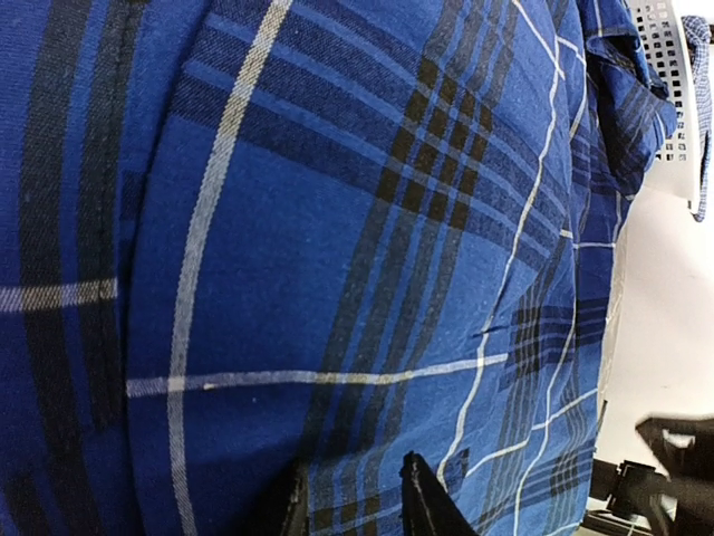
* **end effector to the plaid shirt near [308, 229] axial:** 0.013 meters
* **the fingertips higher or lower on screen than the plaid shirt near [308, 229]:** lower
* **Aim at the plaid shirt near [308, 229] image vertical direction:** up
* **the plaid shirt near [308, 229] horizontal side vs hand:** left
